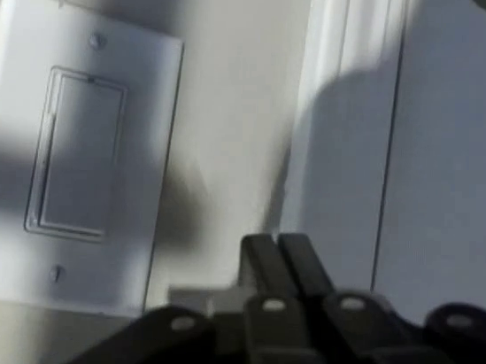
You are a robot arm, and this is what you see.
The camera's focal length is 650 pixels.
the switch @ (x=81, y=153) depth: 268 millimetres
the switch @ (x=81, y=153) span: 67 millimetres
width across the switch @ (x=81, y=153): 32 millimetres
